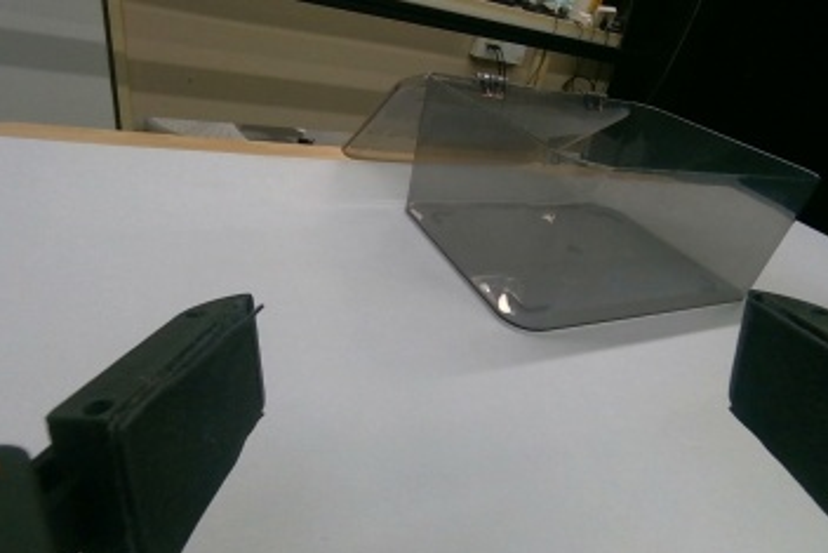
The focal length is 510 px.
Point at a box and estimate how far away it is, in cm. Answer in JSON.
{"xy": [603, 224], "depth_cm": 25.6}
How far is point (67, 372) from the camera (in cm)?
19.1
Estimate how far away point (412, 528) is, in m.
0.168
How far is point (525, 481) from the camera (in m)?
0.195
